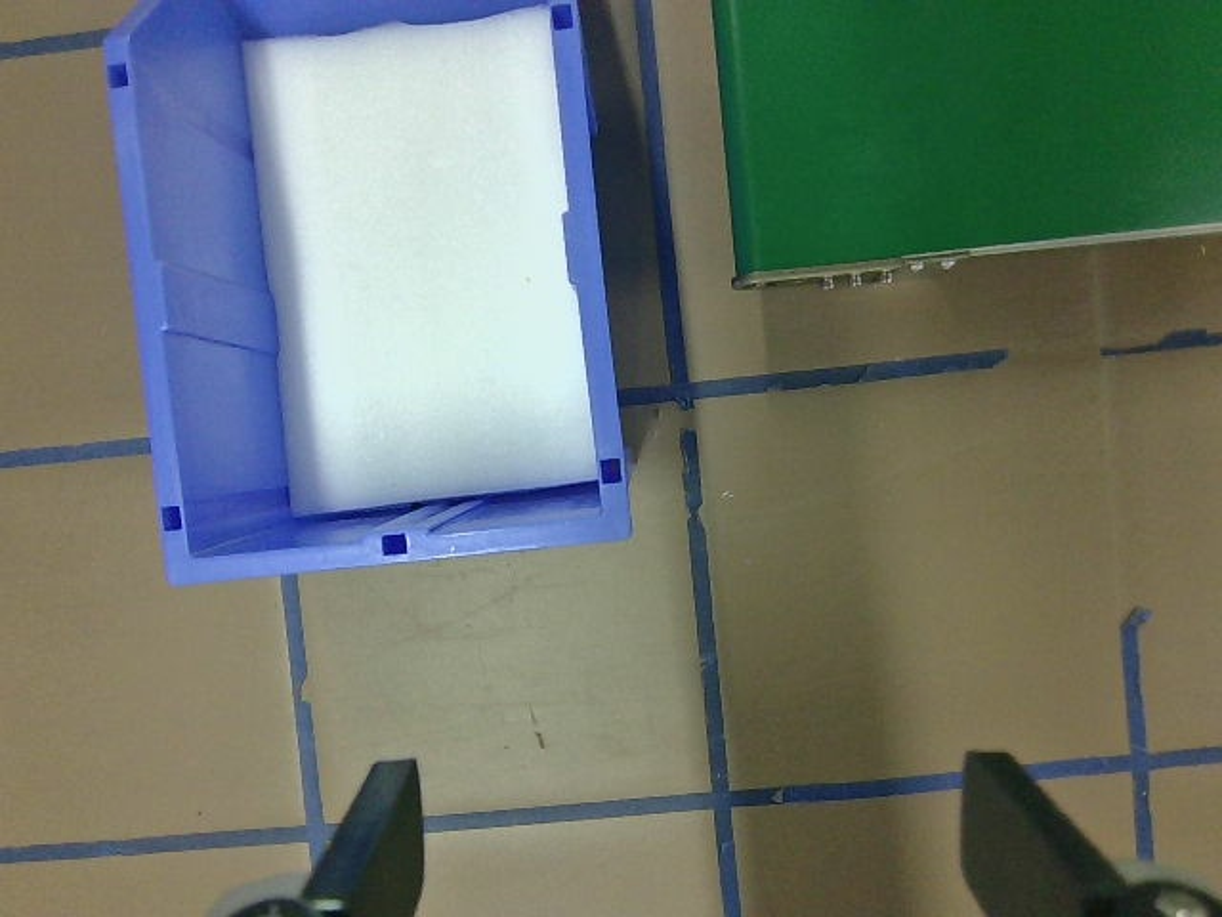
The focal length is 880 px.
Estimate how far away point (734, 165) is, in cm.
43.0
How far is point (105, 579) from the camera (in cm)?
52.9
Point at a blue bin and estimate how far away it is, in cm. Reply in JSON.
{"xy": [205, 314], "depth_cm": 41.8}
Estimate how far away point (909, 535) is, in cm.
50.6
